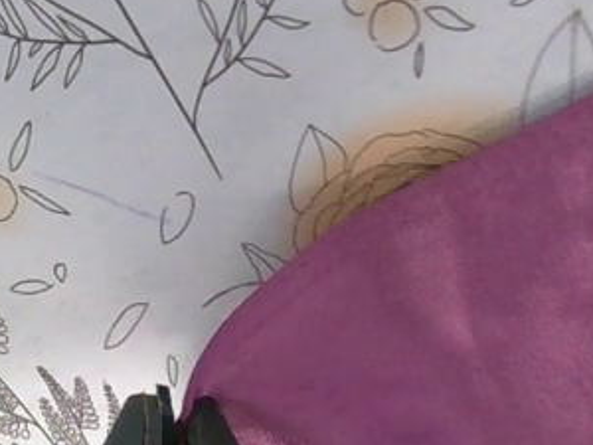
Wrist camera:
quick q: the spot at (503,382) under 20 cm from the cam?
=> yes
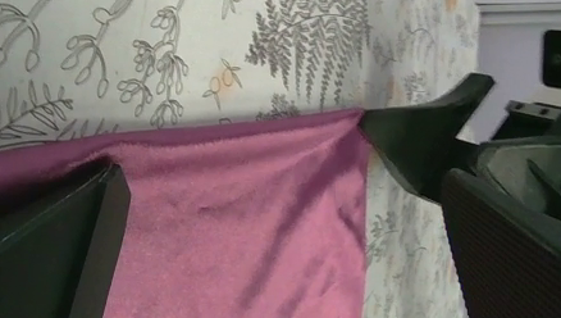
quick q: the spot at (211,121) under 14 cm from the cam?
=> no
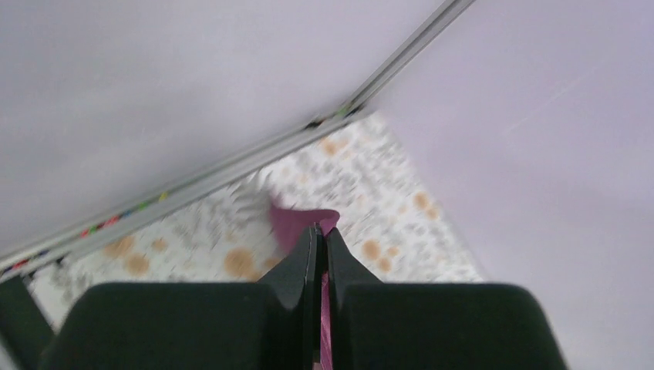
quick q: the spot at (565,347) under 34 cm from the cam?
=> no
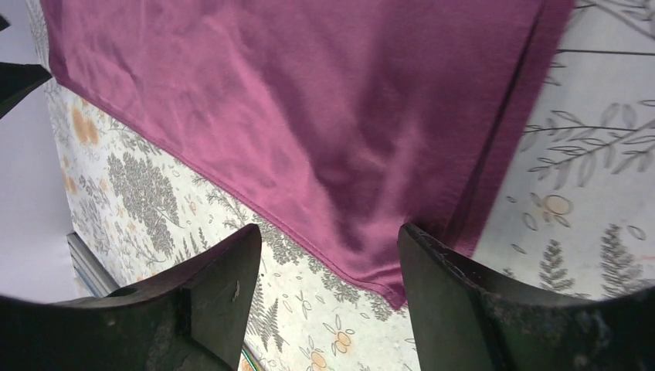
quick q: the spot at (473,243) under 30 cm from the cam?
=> yes
